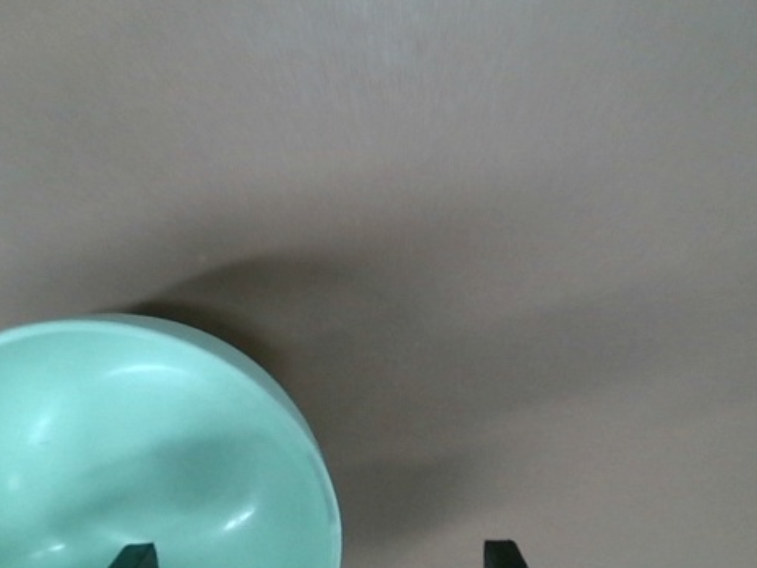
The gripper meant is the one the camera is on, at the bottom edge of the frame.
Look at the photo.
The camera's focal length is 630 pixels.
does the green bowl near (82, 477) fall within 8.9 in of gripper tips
Yes
